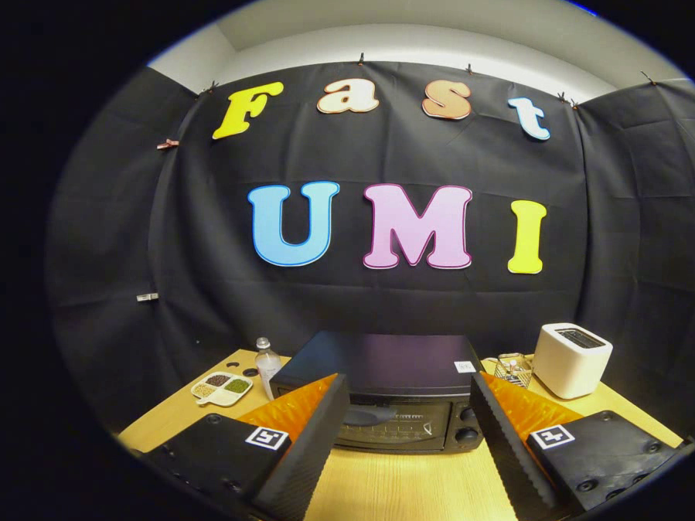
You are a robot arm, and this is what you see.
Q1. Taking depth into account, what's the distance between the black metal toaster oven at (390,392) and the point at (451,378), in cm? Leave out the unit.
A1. 9.3

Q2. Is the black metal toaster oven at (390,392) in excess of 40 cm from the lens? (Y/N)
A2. N

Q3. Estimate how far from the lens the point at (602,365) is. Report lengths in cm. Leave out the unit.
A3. 28.8

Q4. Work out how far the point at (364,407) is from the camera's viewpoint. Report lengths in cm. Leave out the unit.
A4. 27.5

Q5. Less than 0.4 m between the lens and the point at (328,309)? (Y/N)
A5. N

